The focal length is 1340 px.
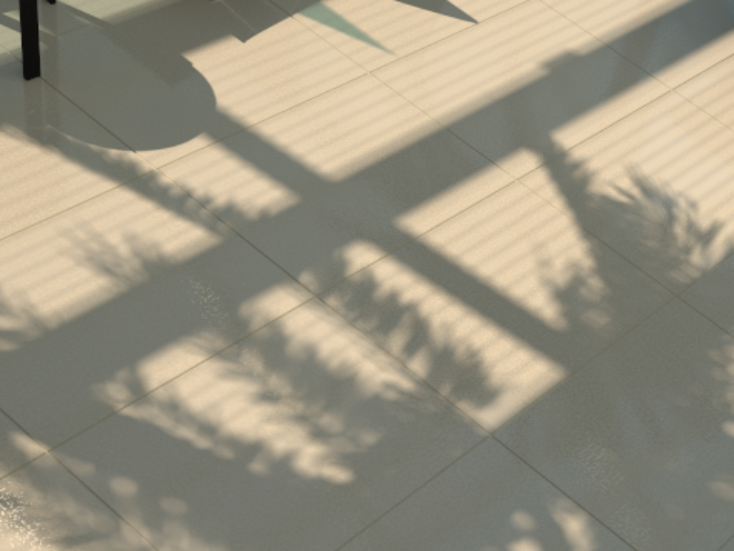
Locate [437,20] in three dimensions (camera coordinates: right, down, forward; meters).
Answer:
(0.33, -1.11, 6.26)

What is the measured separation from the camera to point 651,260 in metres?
5.27

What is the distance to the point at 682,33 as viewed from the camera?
657cm

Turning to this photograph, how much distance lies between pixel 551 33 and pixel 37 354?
302cm

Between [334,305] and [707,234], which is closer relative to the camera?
[334,305]

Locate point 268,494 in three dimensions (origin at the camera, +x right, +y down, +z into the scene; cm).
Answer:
(-30, 67, 413)

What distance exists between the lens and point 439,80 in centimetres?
592

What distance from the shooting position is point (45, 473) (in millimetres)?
4077

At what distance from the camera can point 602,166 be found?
5671mm

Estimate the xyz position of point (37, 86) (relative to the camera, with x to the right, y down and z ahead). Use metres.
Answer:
(-1.21, -0.68, 5.43)

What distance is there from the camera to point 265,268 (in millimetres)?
4885

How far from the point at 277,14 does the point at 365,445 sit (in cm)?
240

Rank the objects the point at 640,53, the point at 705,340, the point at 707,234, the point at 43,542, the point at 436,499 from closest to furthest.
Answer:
the point at 43,542
the point at 436,499
the point at 705,340
the point at 707,234
the point at 640,53

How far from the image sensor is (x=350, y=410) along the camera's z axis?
4447mm

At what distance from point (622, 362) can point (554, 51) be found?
6.34 ft

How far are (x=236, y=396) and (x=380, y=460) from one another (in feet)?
1.69

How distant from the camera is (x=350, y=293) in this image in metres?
4.86

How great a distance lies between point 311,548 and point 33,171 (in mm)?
1860

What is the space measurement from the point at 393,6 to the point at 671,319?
6.81 ft

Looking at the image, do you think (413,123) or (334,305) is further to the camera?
(413,123)

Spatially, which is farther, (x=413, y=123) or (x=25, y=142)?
(x=413, y=123)

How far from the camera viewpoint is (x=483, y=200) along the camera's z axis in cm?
537

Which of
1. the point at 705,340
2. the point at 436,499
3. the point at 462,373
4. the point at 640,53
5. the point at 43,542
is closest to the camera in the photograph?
the point at 43,542
